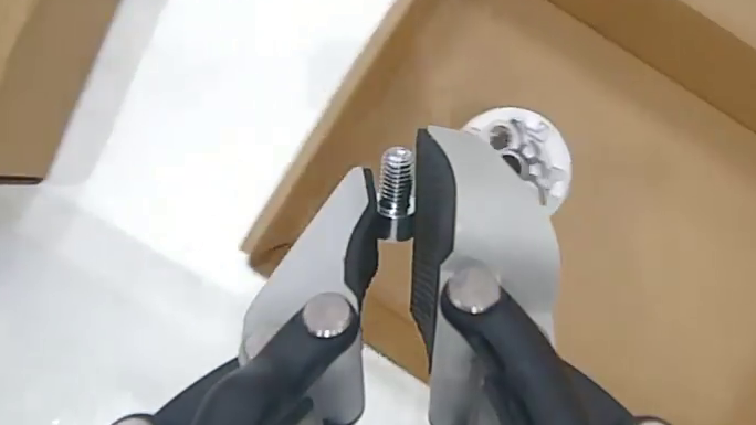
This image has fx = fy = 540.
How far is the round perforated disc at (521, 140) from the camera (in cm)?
25.3
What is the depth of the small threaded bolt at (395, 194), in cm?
12.1
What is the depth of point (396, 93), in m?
0.309
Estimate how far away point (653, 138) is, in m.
0.306
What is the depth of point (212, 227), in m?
0.314
